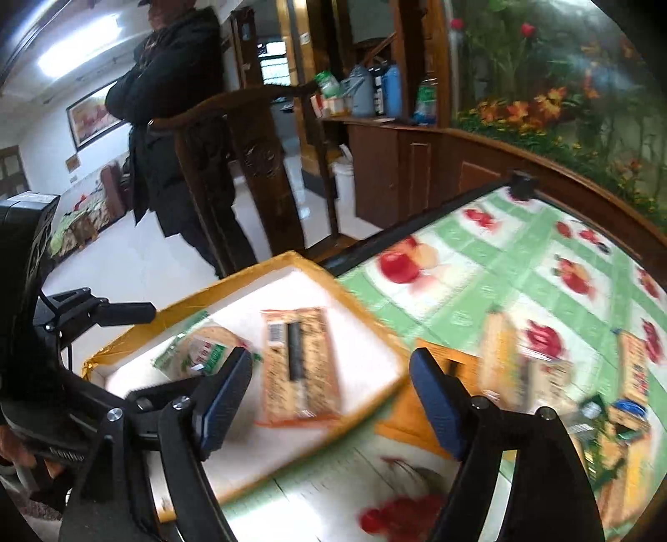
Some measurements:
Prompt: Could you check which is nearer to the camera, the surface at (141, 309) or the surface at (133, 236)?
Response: the surface at (141, 309)

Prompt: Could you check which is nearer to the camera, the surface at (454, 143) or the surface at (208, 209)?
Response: the surface at (208, 209)

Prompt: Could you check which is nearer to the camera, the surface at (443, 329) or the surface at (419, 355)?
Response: the surface at (419, 355)

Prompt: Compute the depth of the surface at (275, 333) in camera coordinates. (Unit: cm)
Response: 22.0 cm

